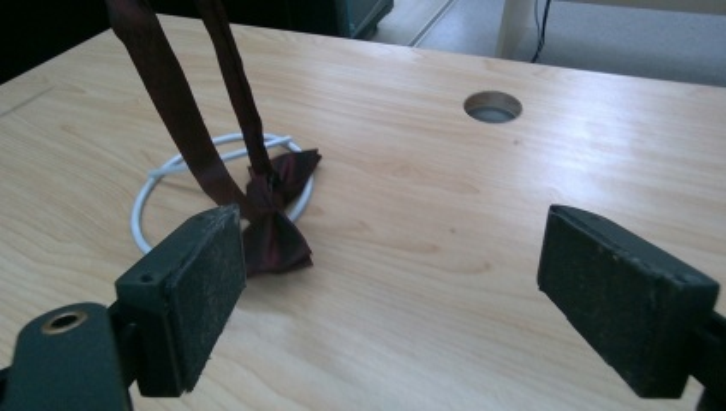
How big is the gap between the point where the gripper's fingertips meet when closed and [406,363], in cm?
10.7

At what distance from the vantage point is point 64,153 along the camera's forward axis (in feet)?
1.12

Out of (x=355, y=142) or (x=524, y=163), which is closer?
(x=524, y=163)

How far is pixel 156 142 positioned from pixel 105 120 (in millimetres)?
85

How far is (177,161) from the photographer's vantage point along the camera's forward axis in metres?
0.31

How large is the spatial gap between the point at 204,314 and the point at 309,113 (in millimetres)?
287

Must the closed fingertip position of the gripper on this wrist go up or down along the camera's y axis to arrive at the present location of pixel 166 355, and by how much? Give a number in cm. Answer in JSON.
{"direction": "down", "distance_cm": 1.9}

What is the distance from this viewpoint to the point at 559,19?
180.2 cm

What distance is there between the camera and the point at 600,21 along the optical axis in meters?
1.75

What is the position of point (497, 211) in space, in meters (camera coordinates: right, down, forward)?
(0.090, 0.004, 0.247)

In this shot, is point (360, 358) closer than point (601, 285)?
No

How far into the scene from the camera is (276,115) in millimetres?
344

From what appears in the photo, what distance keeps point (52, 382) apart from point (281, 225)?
17.6cm

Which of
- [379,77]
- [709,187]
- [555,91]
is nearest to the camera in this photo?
[709,187]

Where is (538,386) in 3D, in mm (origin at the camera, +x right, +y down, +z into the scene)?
(84, 86, 175)

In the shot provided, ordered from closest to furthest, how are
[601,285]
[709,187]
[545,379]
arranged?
1. [601,285]
2. [545,379]
3. [709,187]

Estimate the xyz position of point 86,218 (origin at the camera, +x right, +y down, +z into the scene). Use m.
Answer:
(-0.209, 0.010, 0.280)

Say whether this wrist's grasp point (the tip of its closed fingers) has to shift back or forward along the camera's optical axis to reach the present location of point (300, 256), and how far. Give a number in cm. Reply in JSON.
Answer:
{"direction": "forward", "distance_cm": 10.1}

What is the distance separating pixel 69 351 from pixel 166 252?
0.076 ft

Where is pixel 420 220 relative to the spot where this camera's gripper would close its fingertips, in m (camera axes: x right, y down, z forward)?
(0.030, 0.003, 0.136)

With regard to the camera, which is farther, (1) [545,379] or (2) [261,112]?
(2) [261,112]

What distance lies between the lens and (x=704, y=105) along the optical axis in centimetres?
29.9

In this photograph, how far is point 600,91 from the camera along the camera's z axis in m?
0.32

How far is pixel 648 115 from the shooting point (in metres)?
0.30

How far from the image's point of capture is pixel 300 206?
26.2 cm

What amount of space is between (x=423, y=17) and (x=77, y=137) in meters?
2.06

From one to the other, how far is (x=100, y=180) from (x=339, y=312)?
0.794ft
